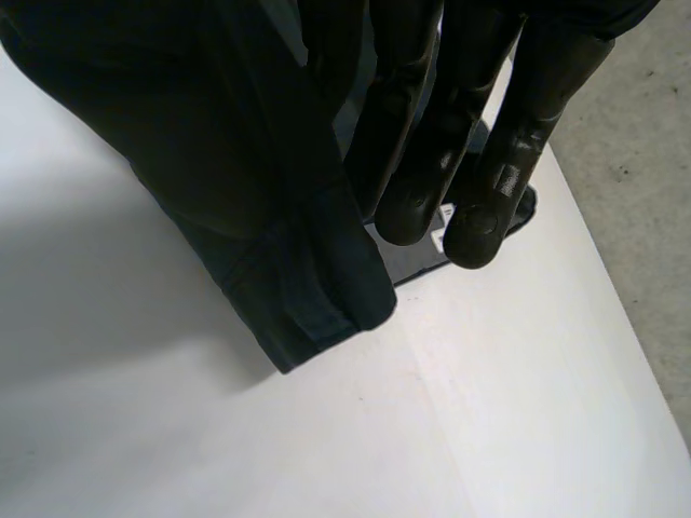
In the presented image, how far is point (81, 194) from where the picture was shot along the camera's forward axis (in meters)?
0.156

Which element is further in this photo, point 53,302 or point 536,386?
point 536,386

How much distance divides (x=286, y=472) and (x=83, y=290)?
105 millimetres

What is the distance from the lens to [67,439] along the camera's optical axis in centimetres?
12.9

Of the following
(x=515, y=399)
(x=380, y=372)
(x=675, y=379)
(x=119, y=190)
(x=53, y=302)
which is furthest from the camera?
(x=675, y=379)

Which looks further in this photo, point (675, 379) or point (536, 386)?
point (675, 379)

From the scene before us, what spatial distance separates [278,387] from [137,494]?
2.55 inches

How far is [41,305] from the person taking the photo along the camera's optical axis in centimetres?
13.6

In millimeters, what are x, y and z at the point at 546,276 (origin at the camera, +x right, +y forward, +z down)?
(223, 460, 23)

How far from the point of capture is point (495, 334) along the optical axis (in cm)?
33.6

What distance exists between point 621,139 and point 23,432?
745 millimetres

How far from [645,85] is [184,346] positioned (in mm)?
707

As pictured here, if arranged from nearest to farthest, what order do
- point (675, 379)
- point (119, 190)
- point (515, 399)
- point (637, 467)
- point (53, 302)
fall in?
point (53, 302) → point (119, 190) → point (515, 399) → point (637, 467) → point (675, 379)

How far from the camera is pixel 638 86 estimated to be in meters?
0.599

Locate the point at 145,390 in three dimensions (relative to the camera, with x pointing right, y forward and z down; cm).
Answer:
(-6.9, 14.8, 4.7)

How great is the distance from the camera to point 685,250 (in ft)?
1.950

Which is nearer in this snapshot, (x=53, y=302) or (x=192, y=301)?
(x=53, y=302)

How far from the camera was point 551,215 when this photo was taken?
0.554 metres

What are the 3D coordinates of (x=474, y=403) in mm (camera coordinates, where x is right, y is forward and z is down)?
(89, 283, 98)

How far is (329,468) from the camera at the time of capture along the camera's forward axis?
18.8 centimetres

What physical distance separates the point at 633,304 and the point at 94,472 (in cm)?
73.4

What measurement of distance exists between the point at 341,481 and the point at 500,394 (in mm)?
166

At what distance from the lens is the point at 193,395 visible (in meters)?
0.159
